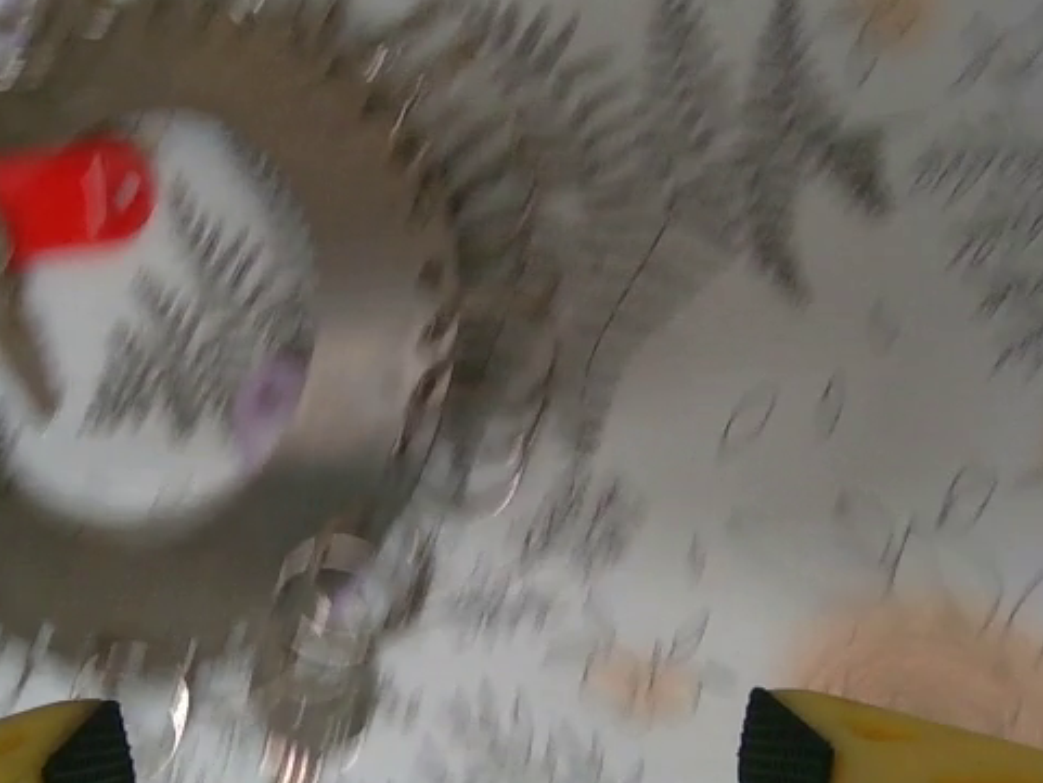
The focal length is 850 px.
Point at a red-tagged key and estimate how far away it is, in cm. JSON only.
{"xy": [79, 196], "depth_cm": 17.8}
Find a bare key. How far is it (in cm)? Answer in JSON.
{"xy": [315, 706], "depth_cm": 15.8}
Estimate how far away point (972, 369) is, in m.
0.133
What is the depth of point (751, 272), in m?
0.144
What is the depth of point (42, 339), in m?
0.183
